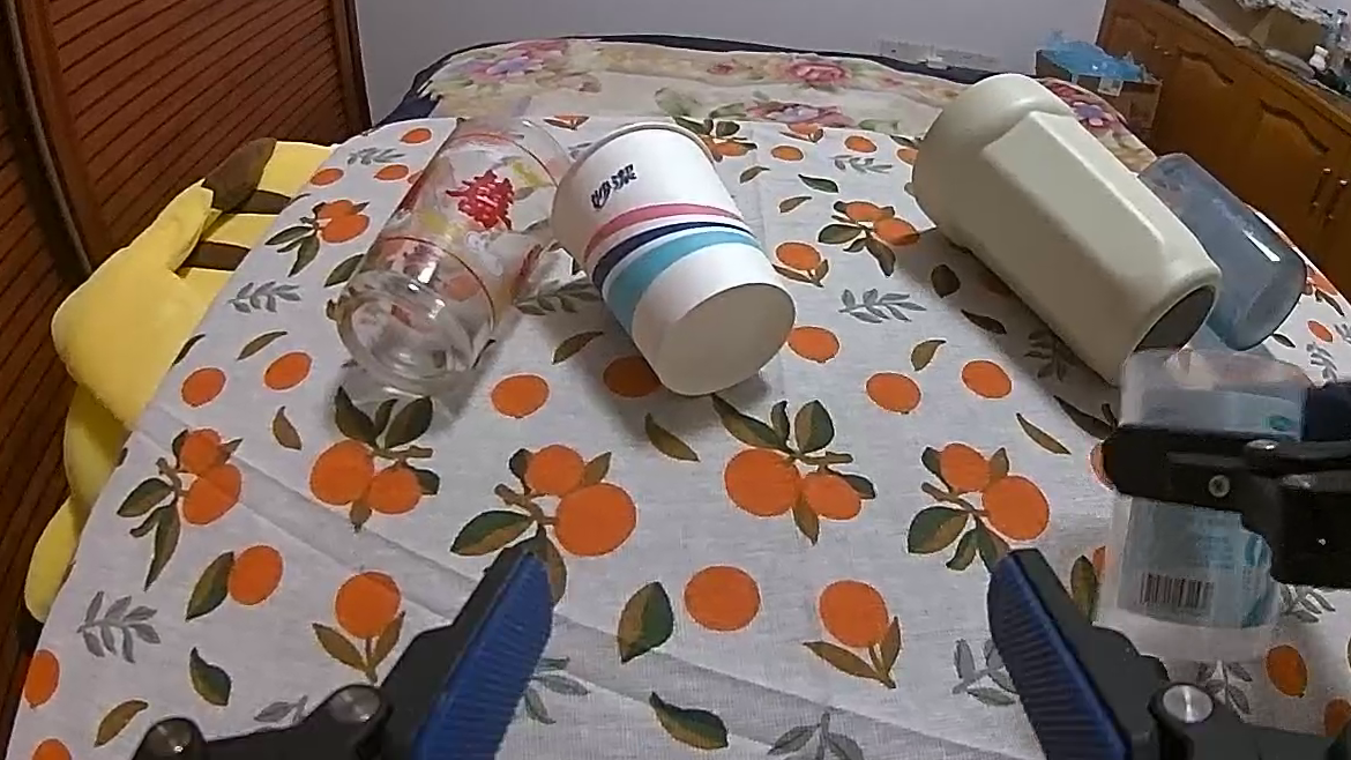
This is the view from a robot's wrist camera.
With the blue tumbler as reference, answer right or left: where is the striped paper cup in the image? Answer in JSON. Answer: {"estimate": "left"}
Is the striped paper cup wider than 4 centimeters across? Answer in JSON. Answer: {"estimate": true}
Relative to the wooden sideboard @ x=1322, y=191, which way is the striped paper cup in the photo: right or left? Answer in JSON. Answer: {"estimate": "left"}
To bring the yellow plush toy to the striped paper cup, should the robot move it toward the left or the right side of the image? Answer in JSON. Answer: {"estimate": "right"}
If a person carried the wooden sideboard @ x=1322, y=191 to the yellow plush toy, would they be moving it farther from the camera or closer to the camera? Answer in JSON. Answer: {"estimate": "closer"}
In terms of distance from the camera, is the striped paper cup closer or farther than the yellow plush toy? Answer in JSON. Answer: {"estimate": "closer"}
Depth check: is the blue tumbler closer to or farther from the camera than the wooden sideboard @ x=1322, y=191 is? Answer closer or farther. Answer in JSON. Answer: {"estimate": "closer"}
